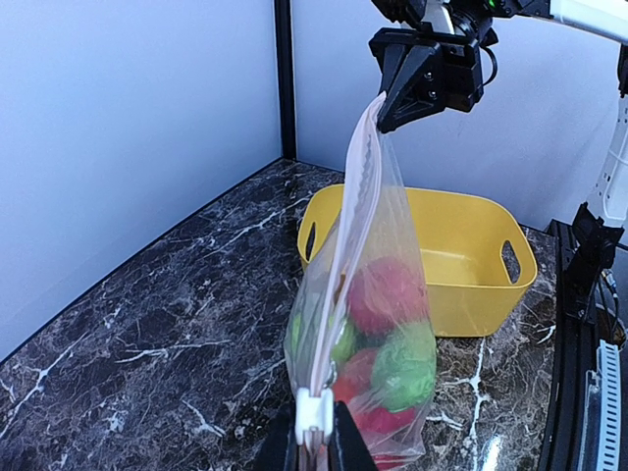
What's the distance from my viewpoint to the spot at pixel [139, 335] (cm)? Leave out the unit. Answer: 43.7
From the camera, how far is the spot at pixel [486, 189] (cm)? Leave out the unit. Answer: 71.1
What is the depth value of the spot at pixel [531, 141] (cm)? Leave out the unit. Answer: 59.8
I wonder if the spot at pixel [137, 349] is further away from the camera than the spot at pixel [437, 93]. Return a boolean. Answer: true
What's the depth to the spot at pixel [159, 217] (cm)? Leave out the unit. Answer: 63.6
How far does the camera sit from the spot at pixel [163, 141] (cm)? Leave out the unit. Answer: 59.2
